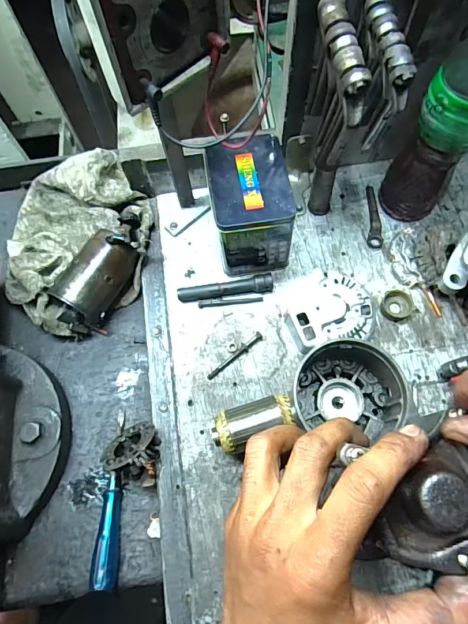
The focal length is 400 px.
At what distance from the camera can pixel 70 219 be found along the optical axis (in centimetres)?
62.8

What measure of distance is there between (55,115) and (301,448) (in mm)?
1102

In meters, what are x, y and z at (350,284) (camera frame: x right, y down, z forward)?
(0.151, -0.035, 0.518)

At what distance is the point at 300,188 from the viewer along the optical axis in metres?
0.606

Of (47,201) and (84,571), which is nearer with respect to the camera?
(84,571)

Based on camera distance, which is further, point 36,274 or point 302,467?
point 36,274

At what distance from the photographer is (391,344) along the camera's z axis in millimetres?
516

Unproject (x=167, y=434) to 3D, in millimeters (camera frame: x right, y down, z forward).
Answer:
(-82, 150, 493)

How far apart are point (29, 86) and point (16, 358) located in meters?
0.750

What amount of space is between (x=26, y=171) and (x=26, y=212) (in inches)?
2.83

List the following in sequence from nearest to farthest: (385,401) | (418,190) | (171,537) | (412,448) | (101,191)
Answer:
(412,448) < (385,401) < (171,537) < (418,190) < (101,191)

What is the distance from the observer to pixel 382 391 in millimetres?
313

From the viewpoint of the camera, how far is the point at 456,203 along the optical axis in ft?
1.934

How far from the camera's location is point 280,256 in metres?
0.529

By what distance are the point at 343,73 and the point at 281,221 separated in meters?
0.157

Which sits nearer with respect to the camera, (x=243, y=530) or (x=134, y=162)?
(x=243, y=530)

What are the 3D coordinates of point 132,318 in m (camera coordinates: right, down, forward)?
(-0.147, 0.010, 0.583)

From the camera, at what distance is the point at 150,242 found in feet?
1.928

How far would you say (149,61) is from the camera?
1.102 ft

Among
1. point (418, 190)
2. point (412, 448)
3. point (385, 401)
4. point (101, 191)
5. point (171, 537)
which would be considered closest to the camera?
point (412, 448)

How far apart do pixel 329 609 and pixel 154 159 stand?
0.532 m

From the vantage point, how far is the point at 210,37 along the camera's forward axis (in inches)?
14.26

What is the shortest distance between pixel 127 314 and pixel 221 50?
360 mm
